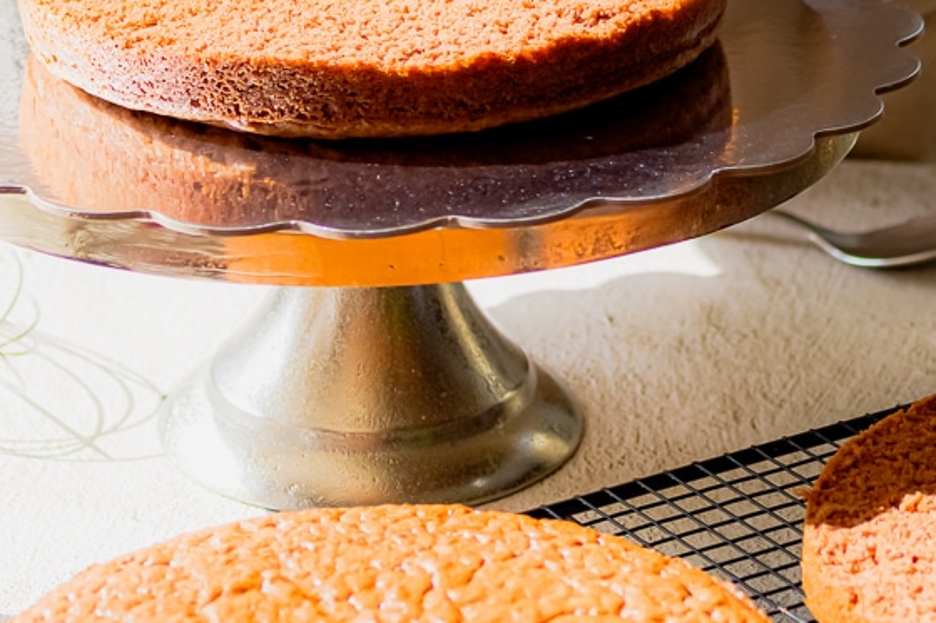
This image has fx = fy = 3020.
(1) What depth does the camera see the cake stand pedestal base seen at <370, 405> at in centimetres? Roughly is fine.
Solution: 98 cm
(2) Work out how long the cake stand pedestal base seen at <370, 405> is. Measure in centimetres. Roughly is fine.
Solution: 13 cm
